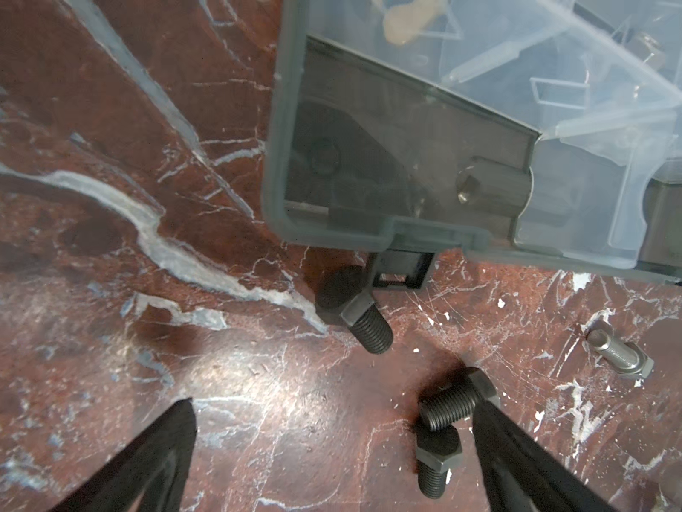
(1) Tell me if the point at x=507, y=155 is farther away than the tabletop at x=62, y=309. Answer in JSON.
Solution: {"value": true}
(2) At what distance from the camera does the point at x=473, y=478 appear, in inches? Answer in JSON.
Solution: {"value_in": 8.0}
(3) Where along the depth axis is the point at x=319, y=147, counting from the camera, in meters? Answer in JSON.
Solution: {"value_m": 0.118}
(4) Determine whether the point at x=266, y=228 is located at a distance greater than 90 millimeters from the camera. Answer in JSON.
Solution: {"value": true}
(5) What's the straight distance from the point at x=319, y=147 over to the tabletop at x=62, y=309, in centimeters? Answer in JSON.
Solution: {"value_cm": 10.7}
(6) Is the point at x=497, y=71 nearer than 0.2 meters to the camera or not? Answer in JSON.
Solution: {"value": true}
